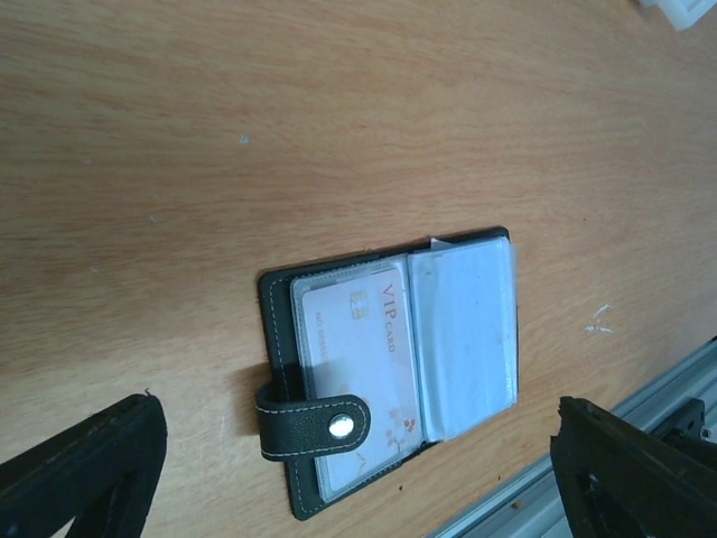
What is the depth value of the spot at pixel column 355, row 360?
The spot at pixel column 355, row 360 sits about 187 millimeters away.

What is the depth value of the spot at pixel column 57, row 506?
The spot at pixel column 57, row 506 sits about 63 millimeters away.

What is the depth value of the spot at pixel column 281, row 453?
The spot at pixel column 281, row 453 sits about 155 millimeters away.

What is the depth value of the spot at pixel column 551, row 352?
The spot at pixel column 551, row 352 sits about 296 millimeters away.

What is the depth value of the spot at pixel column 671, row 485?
The spot at pixel column 671, row 485 sits about 59 millimeters away.

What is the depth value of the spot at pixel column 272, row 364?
The spot at pixel column 272, row 364 sits about 168 millimeters away.

